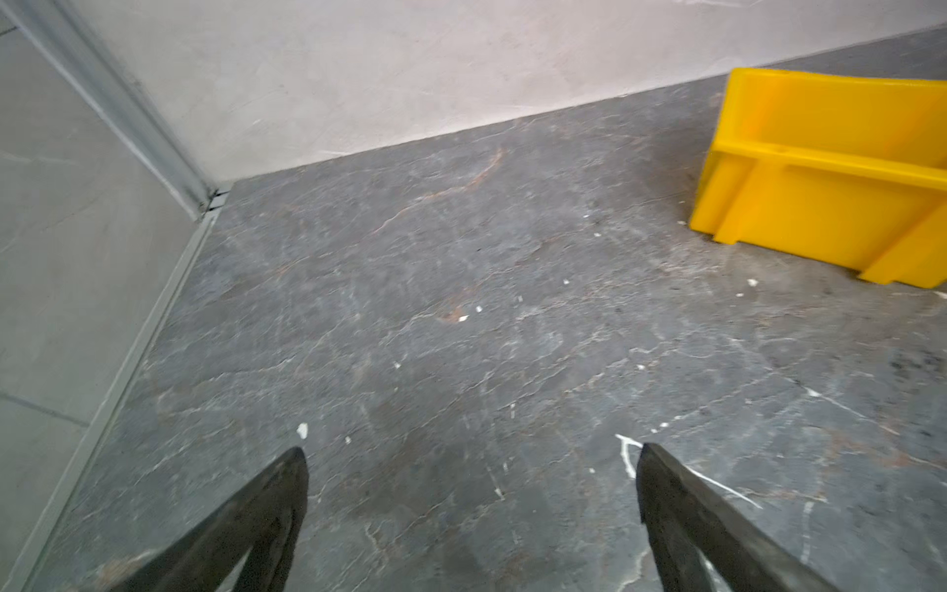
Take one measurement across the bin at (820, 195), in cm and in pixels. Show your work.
Physical size: about 13.2 cm
Edge pixels: (817, 260), (829, 75)
Size in pixels = sqrt((829 - 817)^2 + (260 - 75)^2) = 185 px
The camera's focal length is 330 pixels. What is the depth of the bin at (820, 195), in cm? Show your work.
Depth = focal length * physical size / size in pixels = 330 * 13.2 / 185 = 23.5 cm
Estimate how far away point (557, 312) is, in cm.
25.5
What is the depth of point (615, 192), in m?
0.327
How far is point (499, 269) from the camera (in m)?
0.289
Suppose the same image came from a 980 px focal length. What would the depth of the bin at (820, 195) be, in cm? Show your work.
Depth = focal length * physical size / size in pixels = 980 * 13.2 / 185 = 69.9 cm
